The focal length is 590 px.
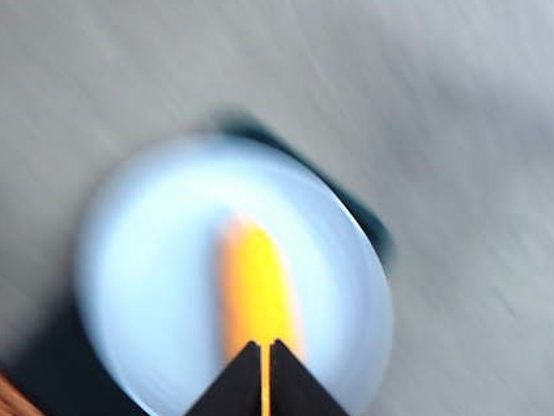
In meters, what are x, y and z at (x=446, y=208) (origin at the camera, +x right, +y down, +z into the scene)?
(0.144, 0.001, 0.509)

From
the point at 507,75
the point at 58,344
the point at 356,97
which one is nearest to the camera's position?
the point at 58,344

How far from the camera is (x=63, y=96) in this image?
450mm

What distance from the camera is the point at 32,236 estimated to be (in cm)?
40.0

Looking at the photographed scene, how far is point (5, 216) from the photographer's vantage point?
1.315 ft

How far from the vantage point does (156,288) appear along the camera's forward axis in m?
0.407

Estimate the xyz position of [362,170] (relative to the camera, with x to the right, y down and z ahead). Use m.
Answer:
(0.072, -0.031, 0.500)

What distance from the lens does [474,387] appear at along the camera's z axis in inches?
17.67

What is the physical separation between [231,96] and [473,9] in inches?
11.39

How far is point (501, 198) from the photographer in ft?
1.739

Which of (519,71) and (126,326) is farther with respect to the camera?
(519,71)

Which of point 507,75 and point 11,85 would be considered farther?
point 507,75

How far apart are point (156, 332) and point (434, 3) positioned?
0.430m

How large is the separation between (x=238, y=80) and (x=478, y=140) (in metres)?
0.227

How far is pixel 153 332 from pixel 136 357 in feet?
0.065

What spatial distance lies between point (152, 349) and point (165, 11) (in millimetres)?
287

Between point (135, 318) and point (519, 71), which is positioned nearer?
point (135, 318)

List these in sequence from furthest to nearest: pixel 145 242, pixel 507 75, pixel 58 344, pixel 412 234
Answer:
pixel 507 75 → pixel 412 234 → pixel 145 242 → pixel 58 344

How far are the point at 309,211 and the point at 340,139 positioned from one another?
84 mm

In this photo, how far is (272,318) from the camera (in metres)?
0.402

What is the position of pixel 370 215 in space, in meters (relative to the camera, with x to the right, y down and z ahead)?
(0.076, 0.006, 0.483)

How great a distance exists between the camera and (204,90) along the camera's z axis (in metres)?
0.488

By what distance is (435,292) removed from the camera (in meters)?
0.473
